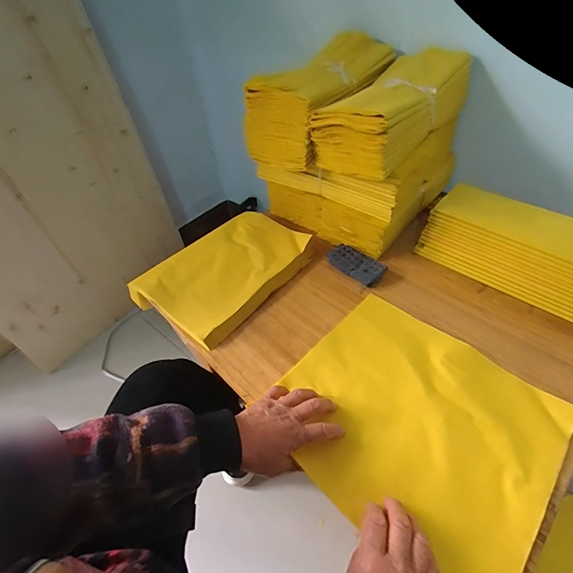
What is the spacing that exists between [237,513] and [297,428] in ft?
1.694

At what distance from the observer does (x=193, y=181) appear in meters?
1.329

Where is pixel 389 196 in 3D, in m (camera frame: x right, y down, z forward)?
(0.174, -0.152, 0.552)

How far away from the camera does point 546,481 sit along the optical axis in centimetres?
36.9

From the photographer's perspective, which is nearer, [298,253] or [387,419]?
[387,419]

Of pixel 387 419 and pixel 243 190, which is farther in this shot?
pixel 243 190

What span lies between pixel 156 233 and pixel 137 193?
6.54 inches

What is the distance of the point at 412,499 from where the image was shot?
0.375 metres

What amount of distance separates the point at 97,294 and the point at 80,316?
85mm

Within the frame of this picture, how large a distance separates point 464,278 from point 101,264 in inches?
39.99

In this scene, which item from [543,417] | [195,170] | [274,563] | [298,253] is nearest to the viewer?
[543,417]

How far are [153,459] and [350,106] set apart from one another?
52.1 cm

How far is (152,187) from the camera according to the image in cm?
107.2

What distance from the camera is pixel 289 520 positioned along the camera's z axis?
0.756 m

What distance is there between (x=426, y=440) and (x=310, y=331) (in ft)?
0.717

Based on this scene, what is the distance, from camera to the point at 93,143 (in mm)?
867

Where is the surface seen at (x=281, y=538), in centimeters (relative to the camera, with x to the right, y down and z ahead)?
(-1.1, 56.6, 73.4)

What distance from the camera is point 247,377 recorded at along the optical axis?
19.26 inches

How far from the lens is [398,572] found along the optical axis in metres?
0.290

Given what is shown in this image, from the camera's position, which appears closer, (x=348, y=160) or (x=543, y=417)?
(x=543, y=417)

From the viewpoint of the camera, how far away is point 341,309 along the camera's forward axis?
1.840ft

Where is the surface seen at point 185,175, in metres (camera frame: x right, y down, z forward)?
(-0.401, -0.441, 1.303)

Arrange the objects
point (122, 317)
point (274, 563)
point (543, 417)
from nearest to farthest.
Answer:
point (543, 417)
point (274, 563)
point (122, 317)
